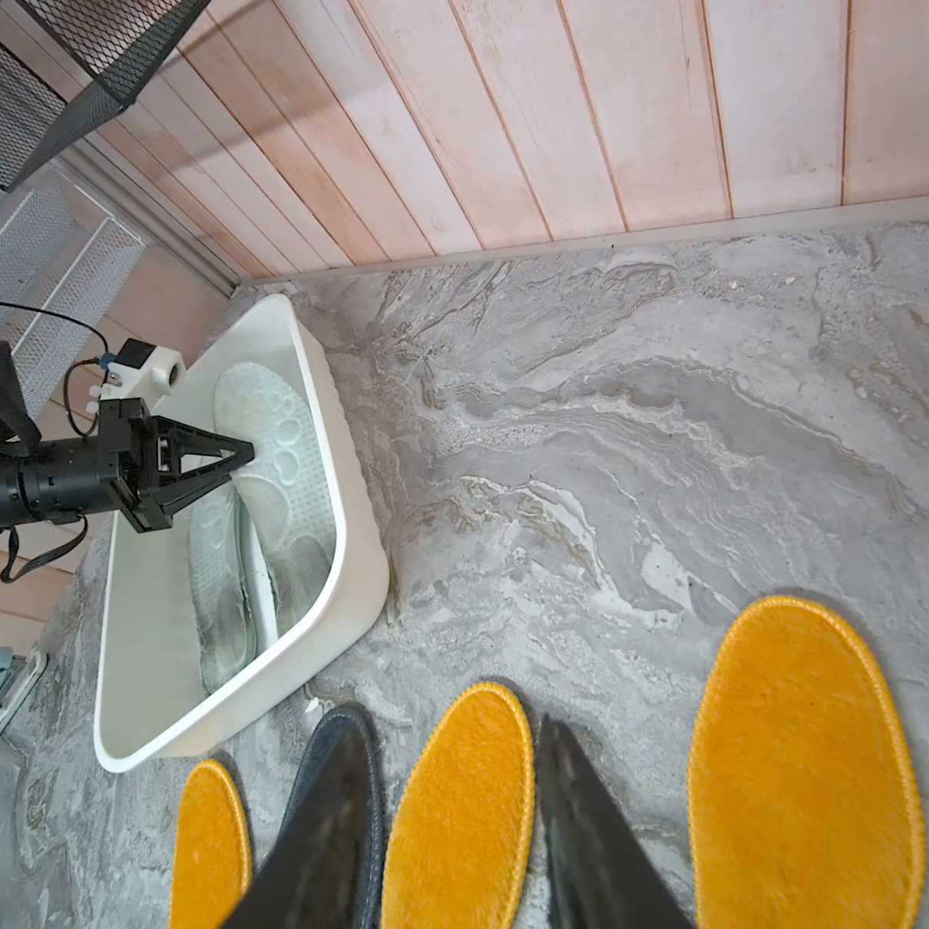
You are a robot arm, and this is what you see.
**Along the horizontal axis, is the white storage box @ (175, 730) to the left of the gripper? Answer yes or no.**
Yes.

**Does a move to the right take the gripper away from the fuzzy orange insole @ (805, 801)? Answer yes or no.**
No.

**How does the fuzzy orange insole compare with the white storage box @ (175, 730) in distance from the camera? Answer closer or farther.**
Closer.

